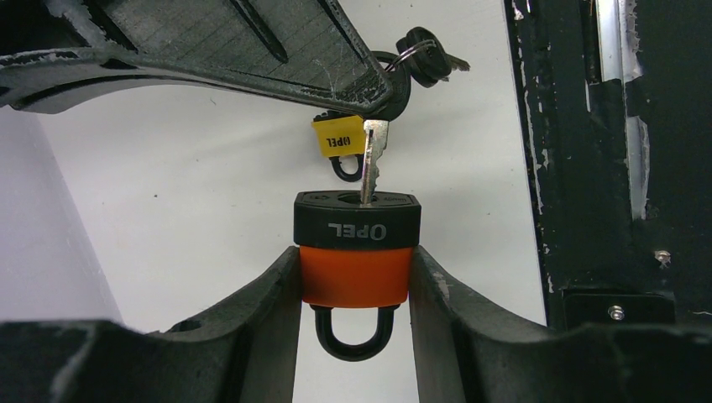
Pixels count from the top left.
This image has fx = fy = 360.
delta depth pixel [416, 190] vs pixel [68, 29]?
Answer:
23.4cm
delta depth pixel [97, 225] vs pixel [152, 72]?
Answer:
49.1cm
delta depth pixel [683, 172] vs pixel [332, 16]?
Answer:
12.3cm
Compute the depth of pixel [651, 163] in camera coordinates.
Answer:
24.2cm
